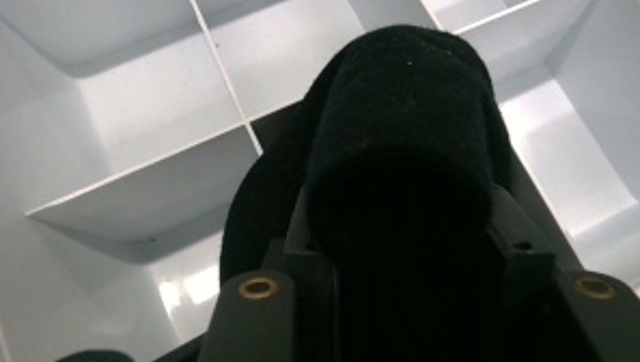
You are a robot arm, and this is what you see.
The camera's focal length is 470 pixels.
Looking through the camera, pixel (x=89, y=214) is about 13 cm away.
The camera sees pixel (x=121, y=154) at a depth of 18 cm.
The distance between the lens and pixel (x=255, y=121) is 13 cm.
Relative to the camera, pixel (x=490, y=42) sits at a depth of 15 cm.
